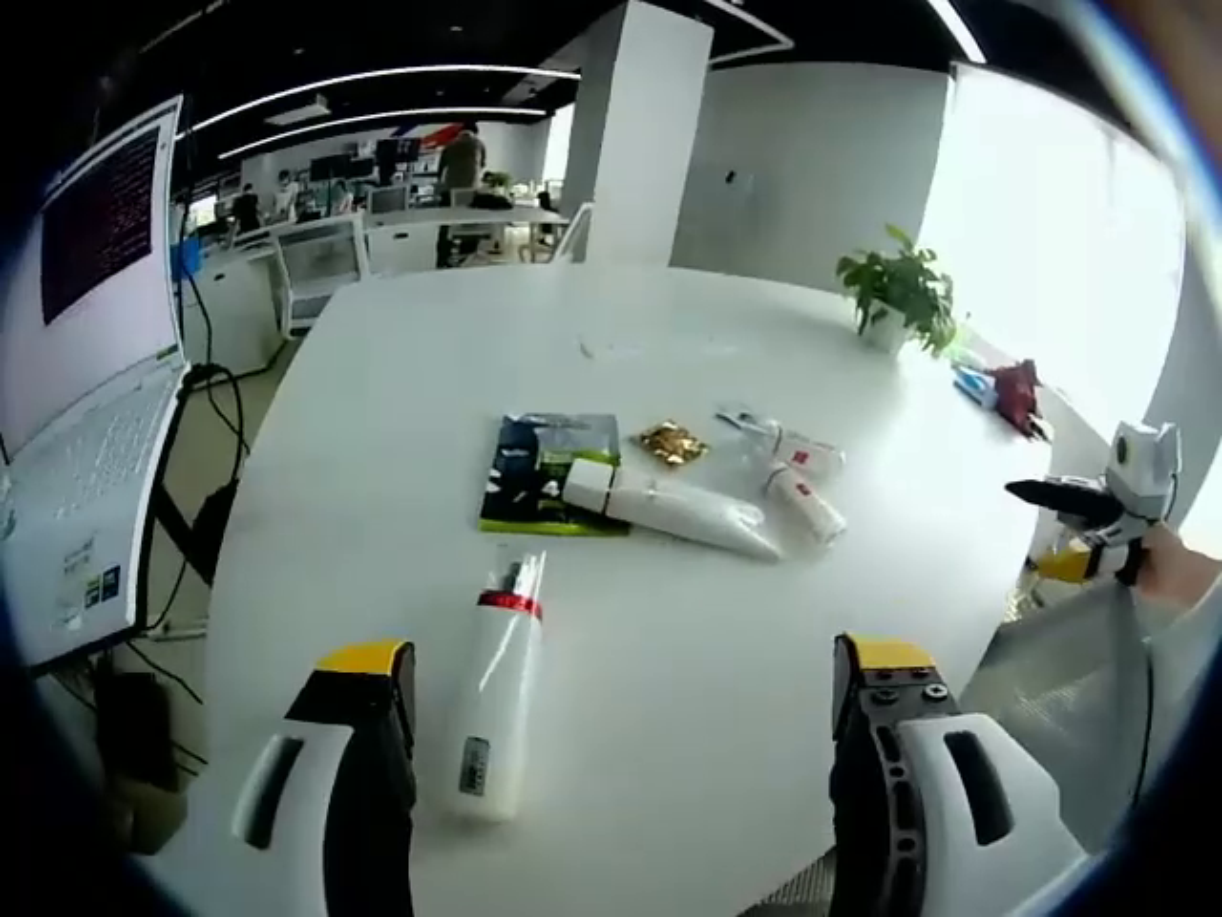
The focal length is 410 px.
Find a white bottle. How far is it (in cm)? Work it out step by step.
Position in the image: (707, 516)
Edge pixels: (568, 477), (765, 534)
Size in the image = √((765 - 568)² + (534 - 477)²) = 205 px
Real size ≈ 16.8 cm
Depth = focal length · real size / size in the image = 410 · 16.8 / 205 = 33.6 cm
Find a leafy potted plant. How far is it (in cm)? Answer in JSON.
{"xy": [902, 295], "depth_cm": 78.8}
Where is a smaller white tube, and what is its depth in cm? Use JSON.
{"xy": [791, 488], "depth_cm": 34.2}
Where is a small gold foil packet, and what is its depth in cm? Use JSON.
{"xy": [673, 444], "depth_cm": 41.2}
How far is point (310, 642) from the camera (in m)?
0.188
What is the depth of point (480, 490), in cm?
32.6
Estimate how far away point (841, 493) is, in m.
0.389
